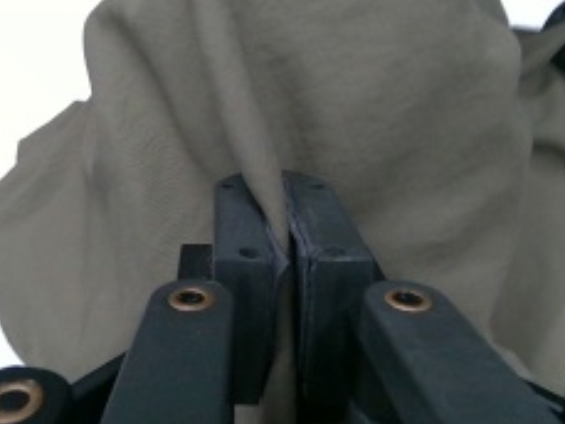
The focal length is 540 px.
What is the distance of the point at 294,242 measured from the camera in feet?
0.292

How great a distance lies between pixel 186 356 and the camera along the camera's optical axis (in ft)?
0.204

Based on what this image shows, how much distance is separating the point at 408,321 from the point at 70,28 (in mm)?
342

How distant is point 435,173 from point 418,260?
0.019 metres

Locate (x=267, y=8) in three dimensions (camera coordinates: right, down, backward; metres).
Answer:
(-0.003, -0.038, -0.099)

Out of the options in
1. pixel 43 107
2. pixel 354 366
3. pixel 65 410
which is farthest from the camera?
pixel 43 107

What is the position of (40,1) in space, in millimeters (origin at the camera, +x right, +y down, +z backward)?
(-173, -151, -365)

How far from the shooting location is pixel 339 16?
0.101 m

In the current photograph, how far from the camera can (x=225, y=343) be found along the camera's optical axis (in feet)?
0.209

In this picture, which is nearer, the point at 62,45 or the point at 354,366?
the point at 354,366

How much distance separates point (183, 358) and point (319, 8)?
7.0 centimetres

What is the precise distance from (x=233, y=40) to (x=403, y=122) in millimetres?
38

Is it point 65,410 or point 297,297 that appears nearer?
point 65,410

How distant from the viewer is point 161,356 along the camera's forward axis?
2.45 inches

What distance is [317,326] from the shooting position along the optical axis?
0.266 feet

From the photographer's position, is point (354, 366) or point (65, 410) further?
point (354, 366)

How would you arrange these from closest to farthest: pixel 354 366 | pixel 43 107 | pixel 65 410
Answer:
pixel 65 410
pixel 354 366
pixel 43 107

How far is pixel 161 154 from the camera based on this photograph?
107 mm

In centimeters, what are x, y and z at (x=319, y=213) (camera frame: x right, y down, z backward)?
(0.6, 0.0, -9.4)

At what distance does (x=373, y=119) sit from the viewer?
106 mm

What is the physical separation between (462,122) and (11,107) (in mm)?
275

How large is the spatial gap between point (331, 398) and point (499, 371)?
29 millimetres

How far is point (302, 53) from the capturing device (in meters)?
0.101
